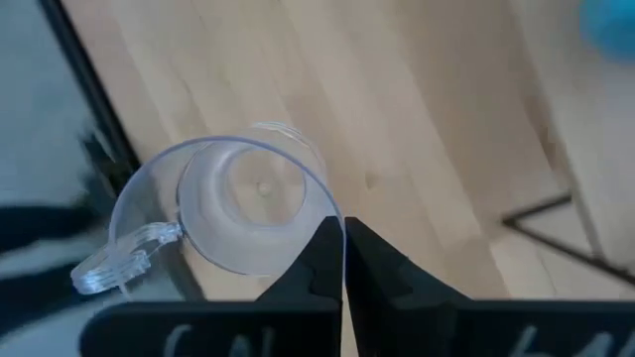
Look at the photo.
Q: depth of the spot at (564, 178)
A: 34.0 centimeters.
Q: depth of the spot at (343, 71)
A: 35.9 centimeters.
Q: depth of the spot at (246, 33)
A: 36.8 centimeters.
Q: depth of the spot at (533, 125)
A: 34.1 centimeters.
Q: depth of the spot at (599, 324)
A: 3.5 centimeters.
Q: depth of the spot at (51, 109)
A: 95.2 centimeters.
